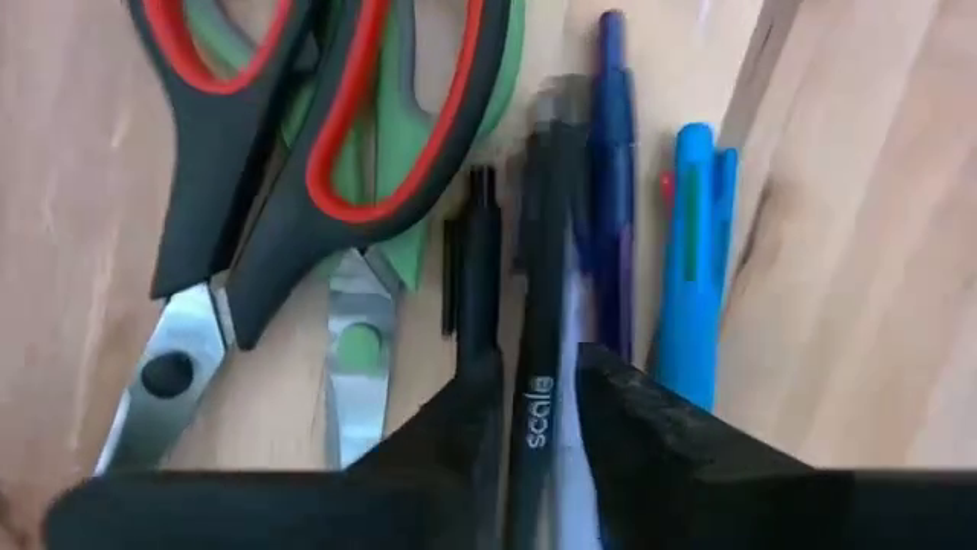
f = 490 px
I need to know whether the blue pen at pixel (x=704, y=196) is less than 4.3 inches from the hand's fingertips.
Options: No | Yes
Yes
